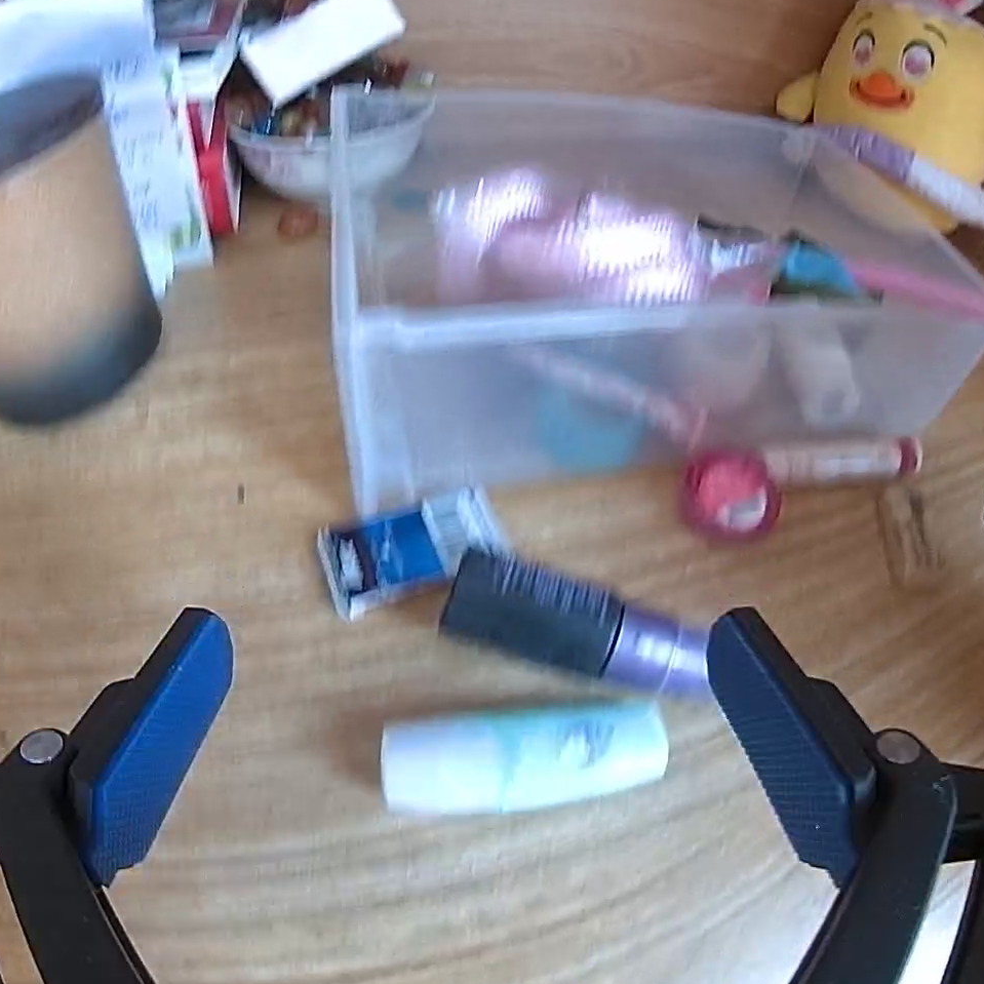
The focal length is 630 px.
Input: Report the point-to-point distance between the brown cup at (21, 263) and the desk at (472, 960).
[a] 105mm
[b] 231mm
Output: b
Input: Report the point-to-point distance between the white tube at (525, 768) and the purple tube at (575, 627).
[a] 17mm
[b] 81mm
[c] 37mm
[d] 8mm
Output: c
